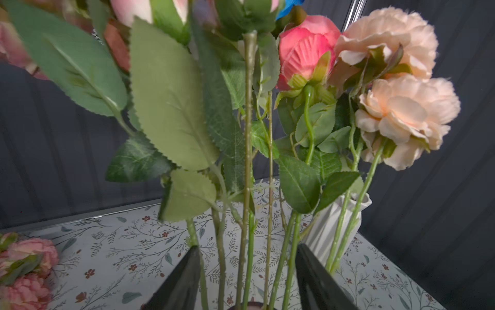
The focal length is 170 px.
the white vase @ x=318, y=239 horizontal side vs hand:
right
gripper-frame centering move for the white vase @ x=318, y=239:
right 148 mm; down 213 mm
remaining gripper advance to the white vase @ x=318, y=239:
181 mm
